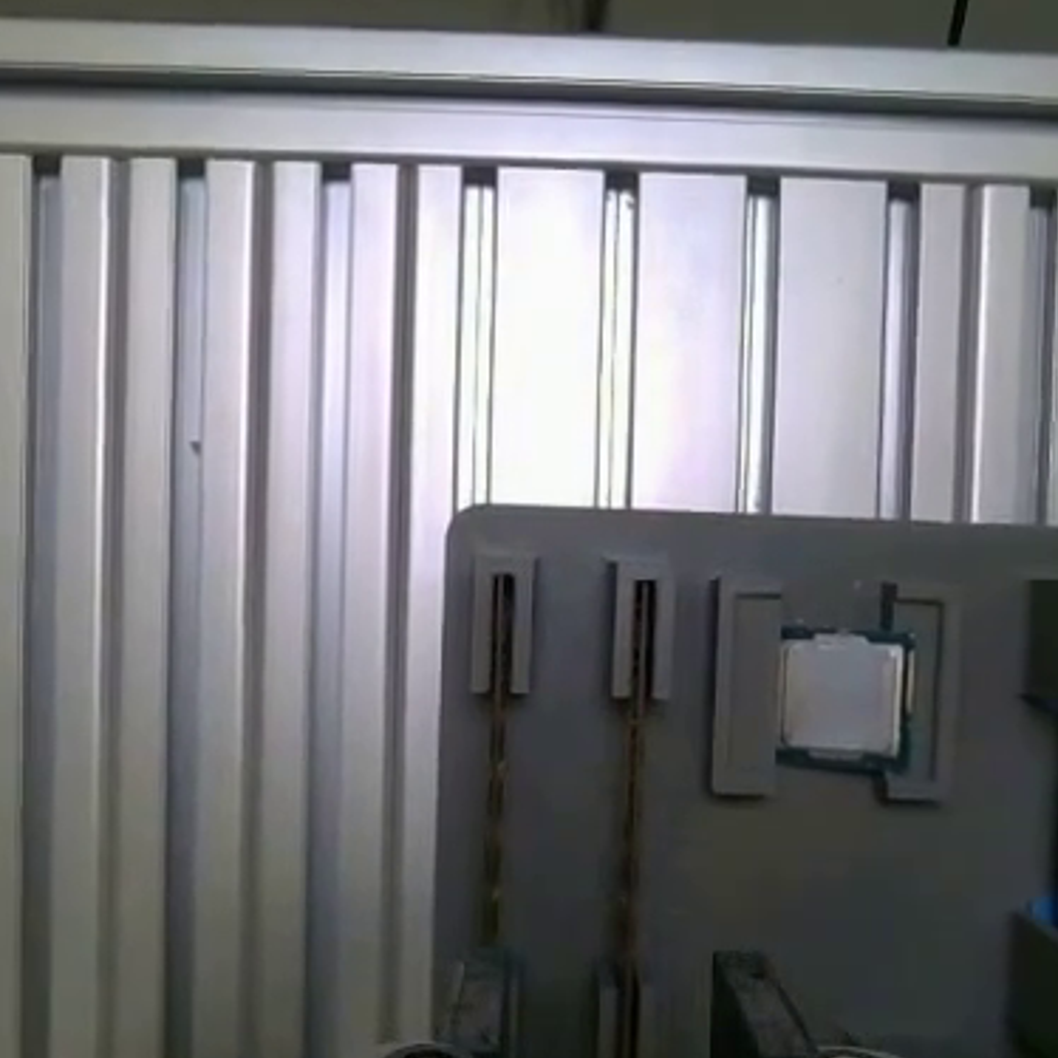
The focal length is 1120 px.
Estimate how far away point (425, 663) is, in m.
0.311
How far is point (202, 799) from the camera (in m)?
0.313
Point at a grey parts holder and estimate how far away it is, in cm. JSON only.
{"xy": [881, 886], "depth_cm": 30.8}
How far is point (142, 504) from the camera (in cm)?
31.0
